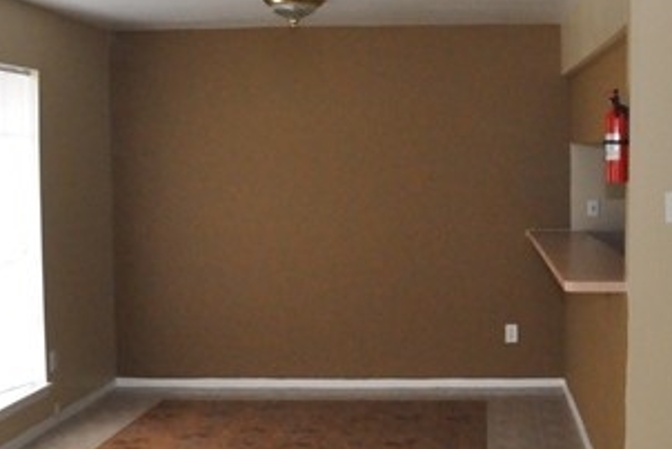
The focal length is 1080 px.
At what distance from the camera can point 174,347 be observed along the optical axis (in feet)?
23.8

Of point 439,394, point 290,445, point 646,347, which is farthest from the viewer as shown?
point 439,394

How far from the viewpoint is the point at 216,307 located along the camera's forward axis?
7.18m

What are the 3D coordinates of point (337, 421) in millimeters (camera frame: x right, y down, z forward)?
(11, 1135, 6235)

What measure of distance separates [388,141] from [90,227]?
6.30 ft

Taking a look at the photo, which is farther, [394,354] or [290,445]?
[394,354]

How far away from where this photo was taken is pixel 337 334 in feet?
23.2

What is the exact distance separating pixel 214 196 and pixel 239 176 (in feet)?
0.69

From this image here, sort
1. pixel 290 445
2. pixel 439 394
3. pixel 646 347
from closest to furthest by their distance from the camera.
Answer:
1. pixel 646 347
2. pixel 290 445
3. pixel 439 394

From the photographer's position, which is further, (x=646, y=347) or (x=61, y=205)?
(x=61, y=205)

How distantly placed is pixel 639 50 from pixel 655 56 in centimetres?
6

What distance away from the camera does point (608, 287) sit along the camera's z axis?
3924 mm

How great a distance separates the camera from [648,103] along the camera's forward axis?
3.91 metres

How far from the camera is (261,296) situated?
23.4 feet

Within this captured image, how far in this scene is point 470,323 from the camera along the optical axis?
693 centimetres

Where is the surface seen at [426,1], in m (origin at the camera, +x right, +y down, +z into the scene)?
(0.48, -1.19, 5.73)

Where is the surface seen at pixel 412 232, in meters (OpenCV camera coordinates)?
(0.50, 0.05, 6.94)

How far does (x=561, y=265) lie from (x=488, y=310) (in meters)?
2.43

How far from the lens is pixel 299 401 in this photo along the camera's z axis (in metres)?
6.80

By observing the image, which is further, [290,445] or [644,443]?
[290,445]

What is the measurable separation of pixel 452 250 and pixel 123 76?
2399mm

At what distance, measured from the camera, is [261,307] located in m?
7.13

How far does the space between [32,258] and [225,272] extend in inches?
55.7
